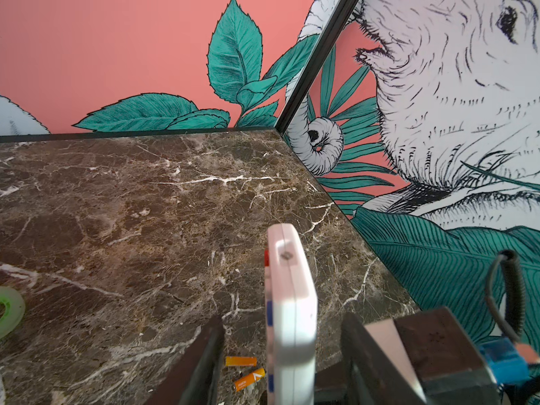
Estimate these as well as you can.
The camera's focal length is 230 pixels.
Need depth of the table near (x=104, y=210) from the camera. About 0.360 metres.
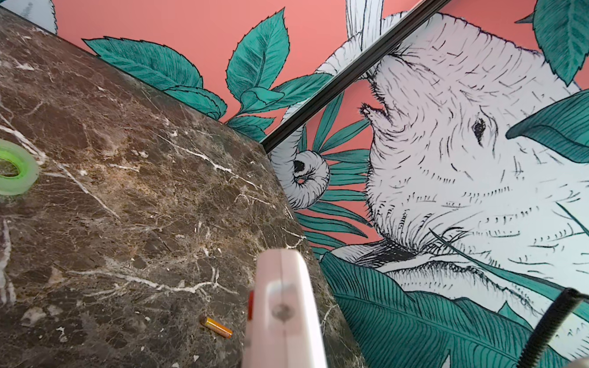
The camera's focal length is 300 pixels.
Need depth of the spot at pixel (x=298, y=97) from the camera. About 0.872 metres.
